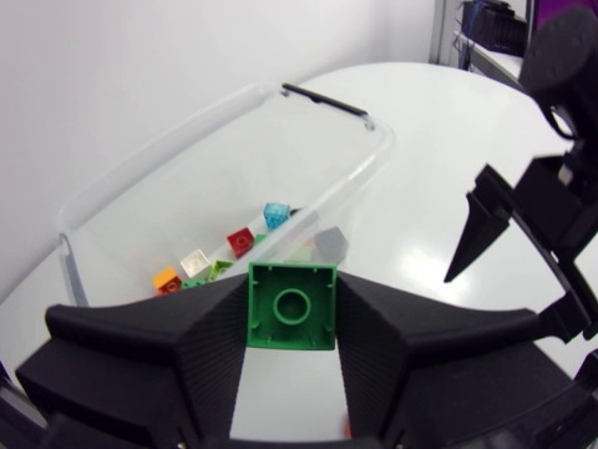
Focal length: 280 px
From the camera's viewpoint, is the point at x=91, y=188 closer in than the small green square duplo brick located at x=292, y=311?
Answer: No.
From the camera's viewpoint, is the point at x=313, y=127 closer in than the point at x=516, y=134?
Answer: Yes.
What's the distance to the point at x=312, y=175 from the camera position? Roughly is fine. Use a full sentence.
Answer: The point at x=312, y=175 lies at roughly 0.34 m from the camera.
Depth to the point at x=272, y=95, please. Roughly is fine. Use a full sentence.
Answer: Seen from the camera, the point at x=272, y=95 lies at a depth of 0.30 m.
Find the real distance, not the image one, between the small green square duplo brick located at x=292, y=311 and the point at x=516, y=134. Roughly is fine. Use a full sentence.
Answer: The segment joining the small green square duplo brick located at x=292, y=311 and the point at x=516, y=134 has a length of 0.68 m.
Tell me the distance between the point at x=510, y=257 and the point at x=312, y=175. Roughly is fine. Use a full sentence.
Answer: Taking depth into account, the point at x=510, y=257 and the point at x=312, y=175 are 0.31 m apart.
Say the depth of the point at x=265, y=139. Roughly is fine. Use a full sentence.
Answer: In camera coordinates, the point at x=265, y=139 has a depth of 0.34 m.
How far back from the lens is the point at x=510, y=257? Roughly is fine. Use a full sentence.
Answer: The camera sees the point at x=510, y=257 at a depth of 0.32 m.
